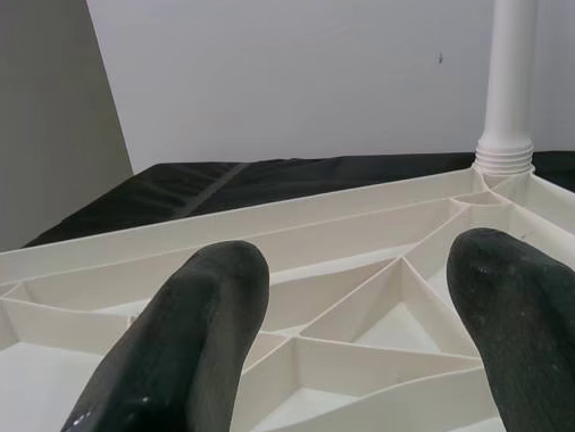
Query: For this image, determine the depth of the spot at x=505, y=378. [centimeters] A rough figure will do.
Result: Roughly 8 cm
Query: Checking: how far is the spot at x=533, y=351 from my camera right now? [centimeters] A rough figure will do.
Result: Roughly 7 cm
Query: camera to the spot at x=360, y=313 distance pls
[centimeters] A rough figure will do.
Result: Roughly 25 cm
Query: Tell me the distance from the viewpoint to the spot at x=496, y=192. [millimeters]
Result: Roughly 355 mm
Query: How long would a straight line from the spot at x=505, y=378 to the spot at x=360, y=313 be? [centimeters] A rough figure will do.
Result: Roughly 17 cm
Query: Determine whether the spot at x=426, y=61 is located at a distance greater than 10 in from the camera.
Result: Yes
